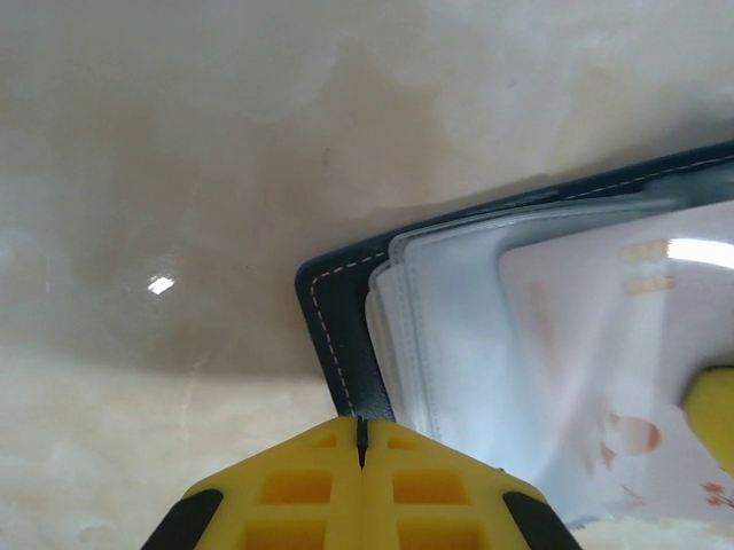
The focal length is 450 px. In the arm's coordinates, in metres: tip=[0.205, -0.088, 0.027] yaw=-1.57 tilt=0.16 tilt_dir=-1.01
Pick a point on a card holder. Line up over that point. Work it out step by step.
Card holder: at (325, 315)
Where the gripper would land: (356, 405)
Error right in the picture ≈ -0.006 m
Error up in the picture ≈ 0.022 m
Picture right, in the arm's axes = (cos(yaw), sin(yaw)) = (cos(-1.57), sin(-1.57)) = (0.001, -1.000)
Picture up, in the arm's axes = (-sin(yaw), cos(yaw)) = (1.000, 0.001)
Move = error right × picture right + error up × picture up = -0.006 × (0.001, -1.000) + 0.022 × (1.000, 0.001) = (0.022, 0.006) m
Goal = tip + move = (0.205, -0.088) + (0.022, 0.006) = (0.227, -0.082) m
Length of the move = √(0.022² + 0.006²) = 0.023 m
Lined up to begin with (within 0.02 m)? 0.023 ≥ 0.02, so no
